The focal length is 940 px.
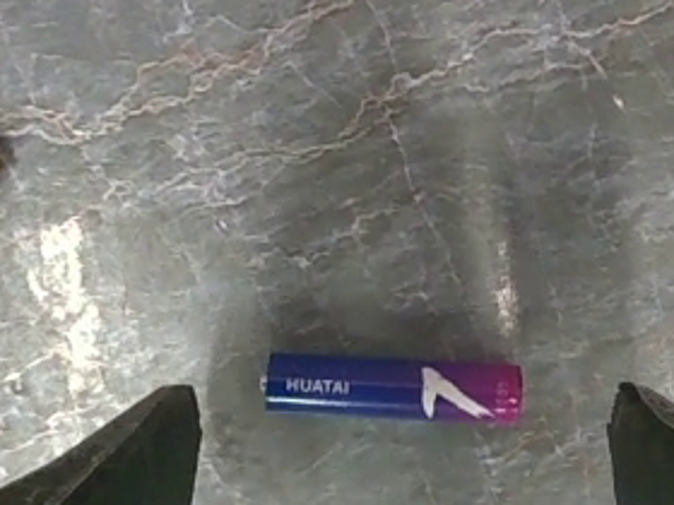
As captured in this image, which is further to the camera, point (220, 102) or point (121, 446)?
point (220, 102)

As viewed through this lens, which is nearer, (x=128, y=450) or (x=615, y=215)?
(x=128, y=450)

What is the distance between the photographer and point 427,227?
160 millimetres

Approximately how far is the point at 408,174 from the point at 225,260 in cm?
3.4

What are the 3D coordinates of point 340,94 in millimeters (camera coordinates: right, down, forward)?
(1, -26, 159)

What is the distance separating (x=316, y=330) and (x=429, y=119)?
4.1 centimetres

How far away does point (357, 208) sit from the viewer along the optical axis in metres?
0.161

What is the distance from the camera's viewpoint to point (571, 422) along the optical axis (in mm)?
163

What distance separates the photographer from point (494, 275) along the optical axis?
0.161 meters

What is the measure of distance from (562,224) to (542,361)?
0.079 feet

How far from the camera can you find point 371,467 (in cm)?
16.6

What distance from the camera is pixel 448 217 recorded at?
0.160 meters

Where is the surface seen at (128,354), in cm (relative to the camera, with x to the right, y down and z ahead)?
(-3.6, 1.8, 16.6)

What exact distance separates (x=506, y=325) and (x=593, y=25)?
0.173ft

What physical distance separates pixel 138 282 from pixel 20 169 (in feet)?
0.088

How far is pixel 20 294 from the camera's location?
6.50 inches

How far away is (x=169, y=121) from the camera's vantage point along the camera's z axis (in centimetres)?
16.1

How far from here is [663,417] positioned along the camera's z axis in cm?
12.4

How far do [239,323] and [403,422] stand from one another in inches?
1.31

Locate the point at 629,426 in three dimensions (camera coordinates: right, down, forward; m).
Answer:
(0.045, 0.027, 0.139)
